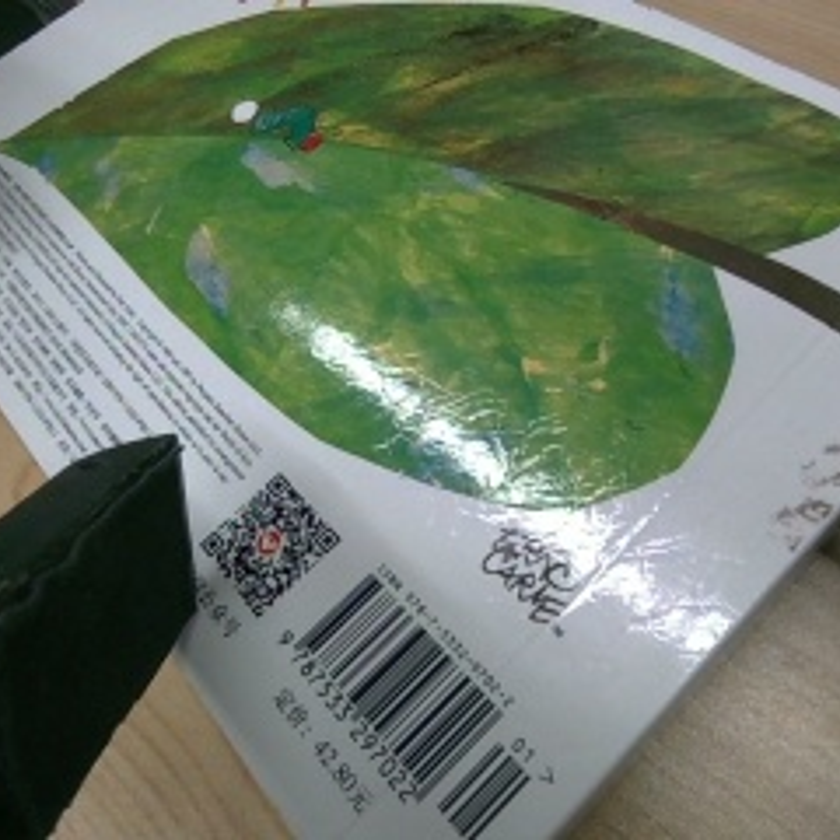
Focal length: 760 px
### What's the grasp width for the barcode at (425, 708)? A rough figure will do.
1cm wide.

